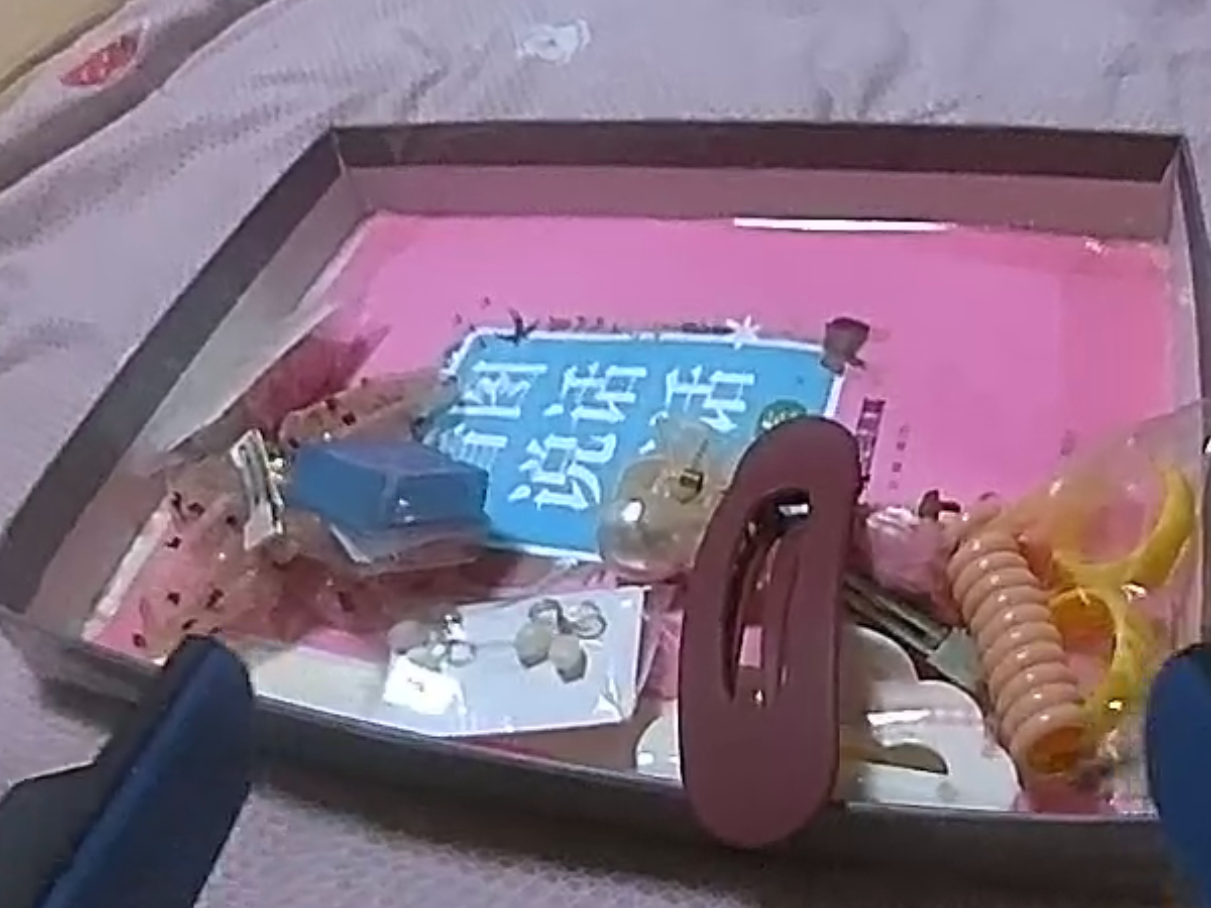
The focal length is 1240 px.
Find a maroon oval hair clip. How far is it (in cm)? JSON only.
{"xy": [761, 646], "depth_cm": 24.1}
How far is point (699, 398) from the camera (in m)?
0.353
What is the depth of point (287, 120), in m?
0.506
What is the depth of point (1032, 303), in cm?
36.5
